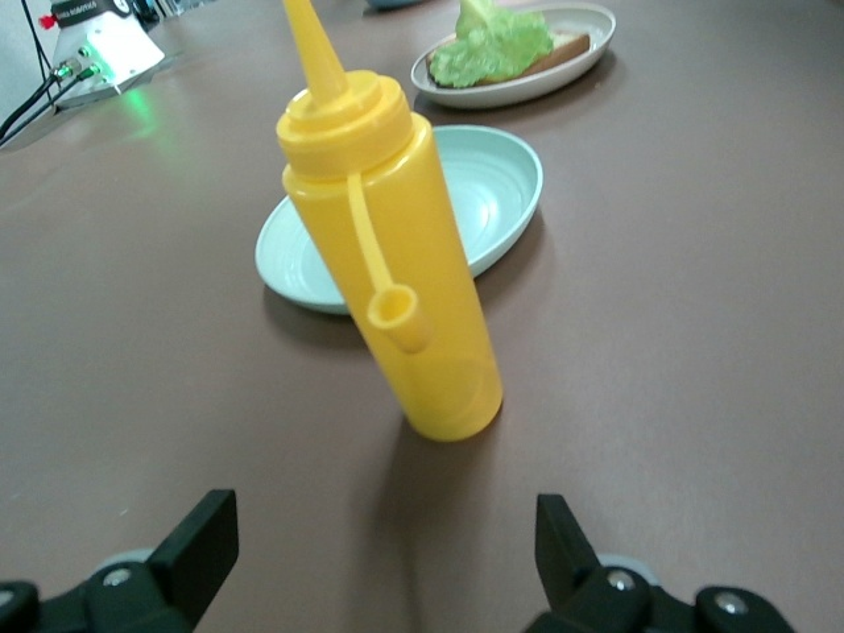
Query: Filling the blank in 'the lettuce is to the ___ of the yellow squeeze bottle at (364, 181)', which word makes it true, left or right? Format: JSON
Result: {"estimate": "right"}
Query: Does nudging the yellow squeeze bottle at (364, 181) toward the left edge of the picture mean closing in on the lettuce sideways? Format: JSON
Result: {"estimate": "no"}
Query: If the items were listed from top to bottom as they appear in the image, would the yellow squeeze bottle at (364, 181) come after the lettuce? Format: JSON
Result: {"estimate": "yes"}
